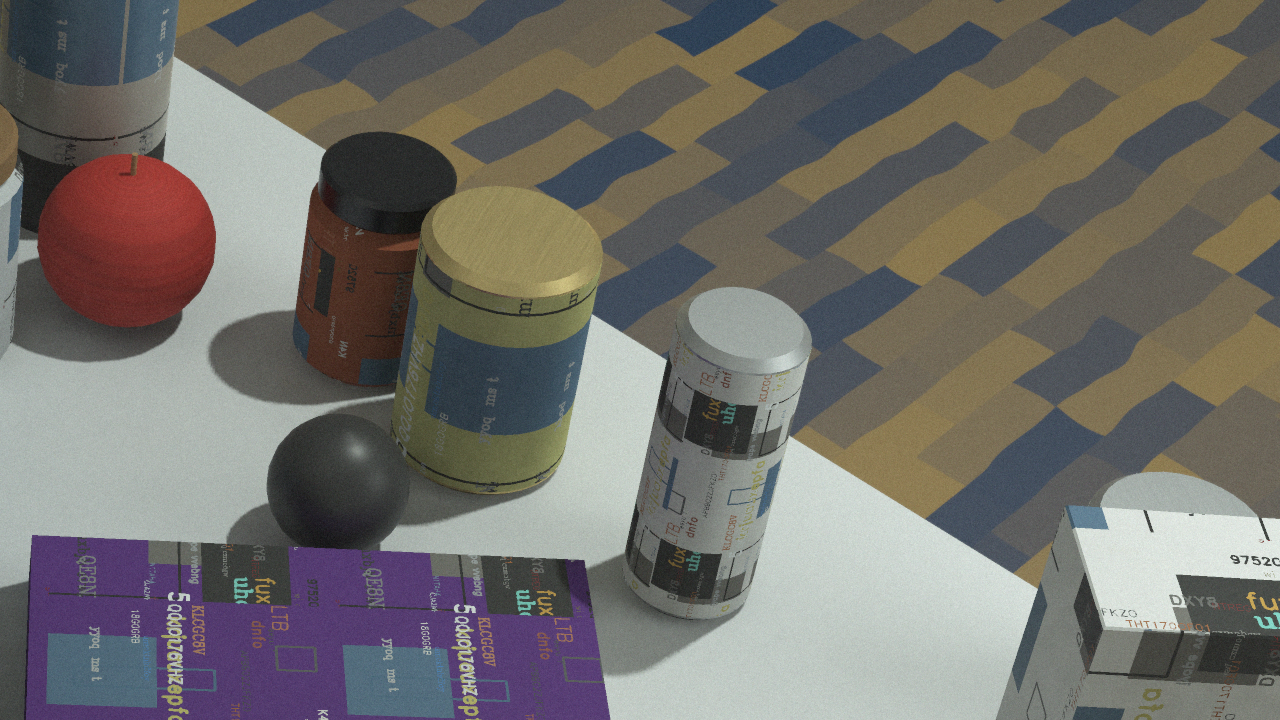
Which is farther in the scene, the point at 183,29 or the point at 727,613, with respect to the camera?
the point at 183,29

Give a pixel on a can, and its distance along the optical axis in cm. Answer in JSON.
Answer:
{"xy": [715, 452], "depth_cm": 126.2}

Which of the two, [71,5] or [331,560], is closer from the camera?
[331,560]

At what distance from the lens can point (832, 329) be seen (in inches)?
107.30

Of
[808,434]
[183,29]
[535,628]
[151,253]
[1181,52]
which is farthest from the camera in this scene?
[1181,52]

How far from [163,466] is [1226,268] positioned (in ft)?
5.64

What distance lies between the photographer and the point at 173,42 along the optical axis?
142.6cm

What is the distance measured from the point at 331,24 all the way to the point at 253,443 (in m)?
1.65

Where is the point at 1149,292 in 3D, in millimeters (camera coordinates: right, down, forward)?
(442, -59, 2848)

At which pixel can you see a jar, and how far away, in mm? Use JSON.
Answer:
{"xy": [365, 253], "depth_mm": 1353}

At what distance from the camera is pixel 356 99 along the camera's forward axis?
287.7cm

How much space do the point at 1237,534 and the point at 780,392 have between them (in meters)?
0.23

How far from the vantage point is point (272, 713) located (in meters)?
1.20

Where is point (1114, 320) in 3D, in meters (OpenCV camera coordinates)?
(0.405, -0.034, 2.805)

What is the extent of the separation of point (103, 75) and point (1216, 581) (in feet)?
1.87

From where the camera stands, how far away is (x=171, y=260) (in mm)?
1370

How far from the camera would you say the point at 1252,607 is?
104.9 cm

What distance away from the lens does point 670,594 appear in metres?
1.31

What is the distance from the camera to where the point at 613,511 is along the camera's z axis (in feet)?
4.48
